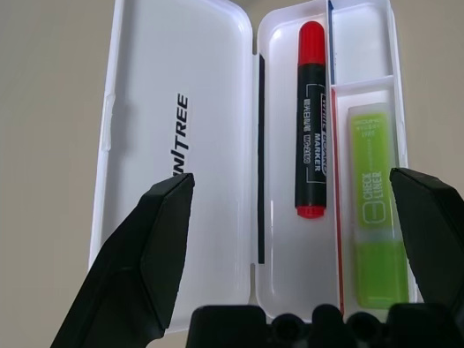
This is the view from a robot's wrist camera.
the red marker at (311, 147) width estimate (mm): 17
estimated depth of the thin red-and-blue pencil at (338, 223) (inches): 8
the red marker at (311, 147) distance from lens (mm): 202
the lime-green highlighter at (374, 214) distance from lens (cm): 18
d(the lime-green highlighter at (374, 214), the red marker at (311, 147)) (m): 0.05
